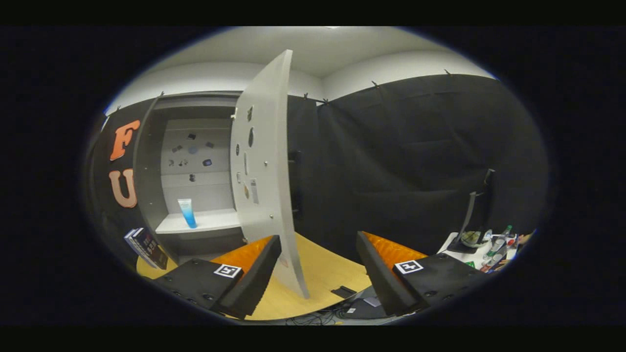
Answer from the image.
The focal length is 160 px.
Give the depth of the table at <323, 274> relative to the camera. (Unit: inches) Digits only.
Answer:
23.5
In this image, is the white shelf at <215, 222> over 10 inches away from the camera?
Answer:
yes
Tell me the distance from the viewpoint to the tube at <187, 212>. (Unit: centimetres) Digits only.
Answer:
40.9
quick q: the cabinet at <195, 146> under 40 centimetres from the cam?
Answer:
no
